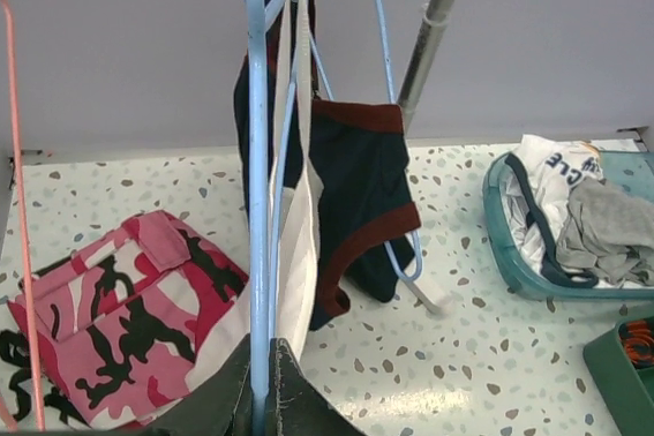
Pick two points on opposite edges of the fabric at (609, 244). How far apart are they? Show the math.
Physical size ≈ 13.0 cm
Opposite edges: (602, 277), (623, 190)
Size in the image = sqrt((623 - 602)^2 + (277 - 190)^2) = 89 px
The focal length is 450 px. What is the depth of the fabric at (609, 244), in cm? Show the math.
Depth = focal length * physical size / size in the image = 450 * 13.0 / 89 = 65.7 cm
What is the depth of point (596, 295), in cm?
60.1
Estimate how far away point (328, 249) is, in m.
0.406
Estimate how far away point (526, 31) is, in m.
0.645
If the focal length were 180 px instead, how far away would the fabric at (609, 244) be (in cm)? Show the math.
Depth = focal length * physical size / size in the image = 180 * 13.0 / 89 = 26.3 cm
